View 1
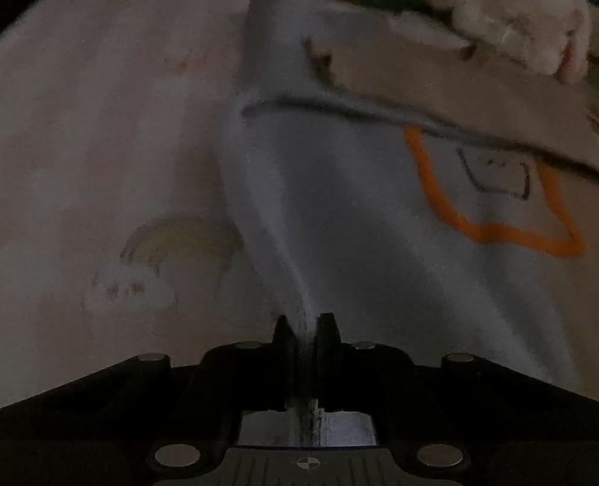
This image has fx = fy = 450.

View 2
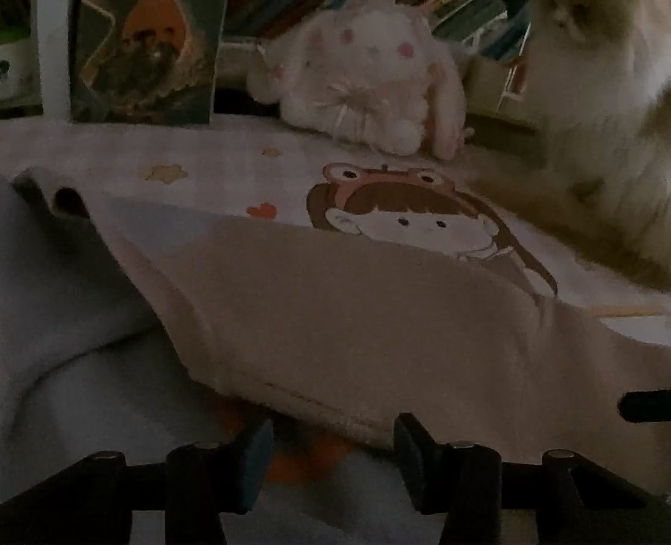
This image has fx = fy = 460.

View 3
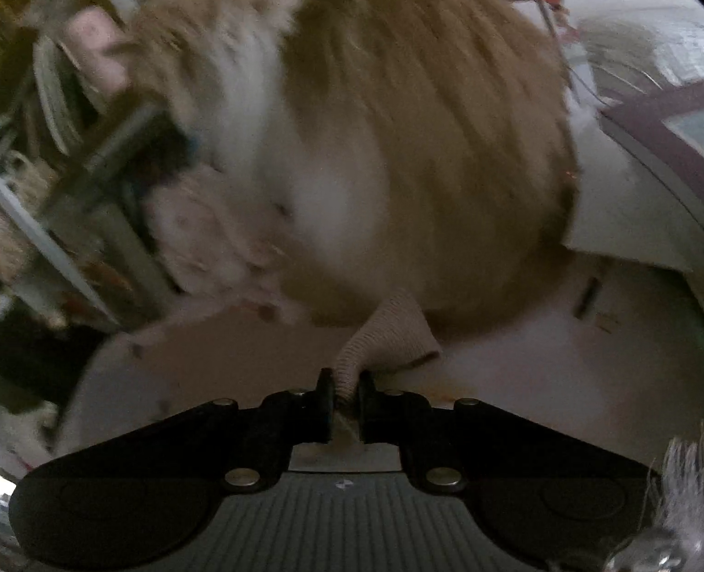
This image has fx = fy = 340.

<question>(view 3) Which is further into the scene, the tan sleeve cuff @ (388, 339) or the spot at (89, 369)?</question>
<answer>the spot at (89, 369)</answer>
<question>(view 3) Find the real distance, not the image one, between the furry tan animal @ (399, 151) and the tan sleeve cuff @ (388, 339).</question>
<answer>3.9 in</answer>
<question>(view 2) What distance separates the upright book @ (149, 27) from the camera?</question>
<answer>15.9 in</answer>
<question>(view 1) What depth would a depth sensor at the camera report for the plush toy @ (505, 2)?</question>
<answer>17.8 in</answer>
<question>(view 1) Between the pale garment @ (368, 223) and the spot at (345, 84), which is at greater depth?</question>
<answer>the spot at (345, 84)</answer>
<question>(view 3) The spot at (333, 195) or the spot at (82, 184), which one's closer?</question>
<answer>the spot at (333, 195)</answer>
